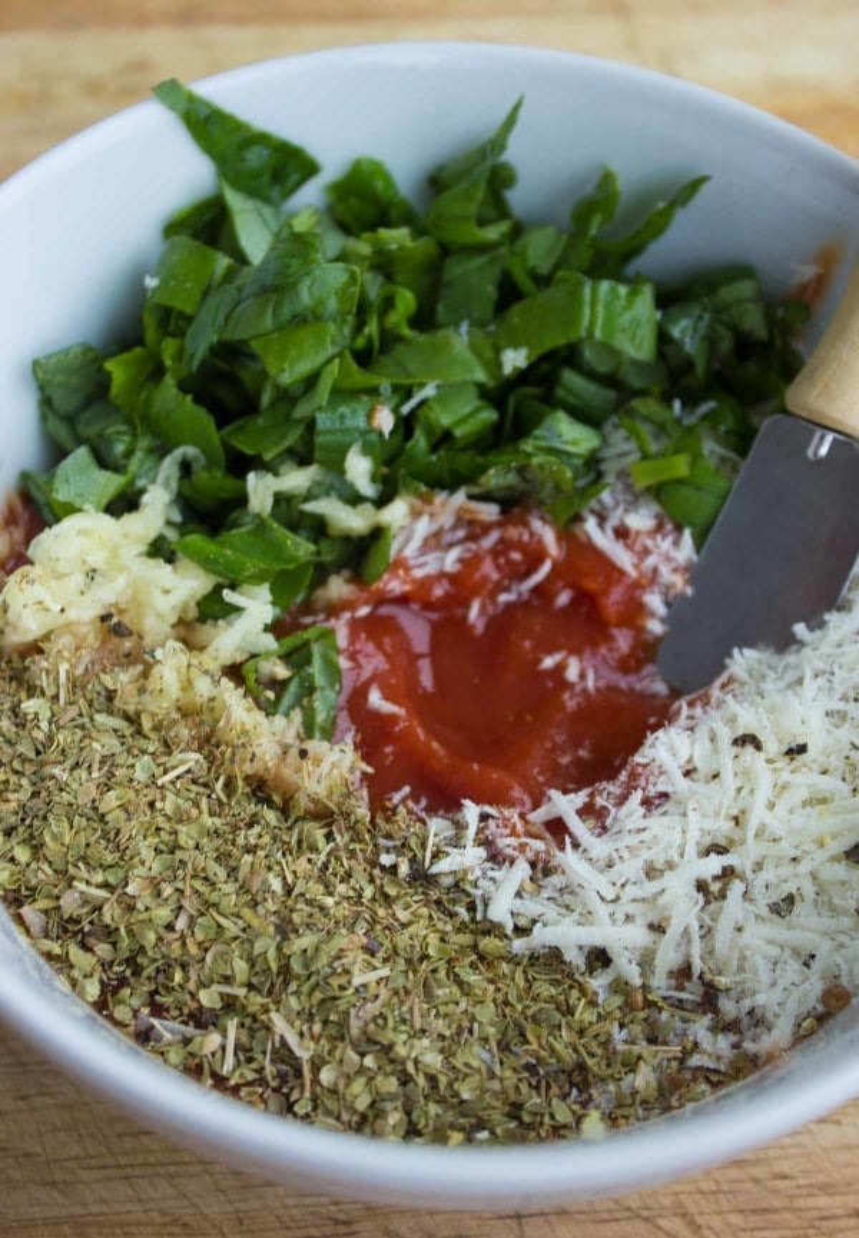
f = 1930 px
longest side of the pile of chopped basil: 11 cm
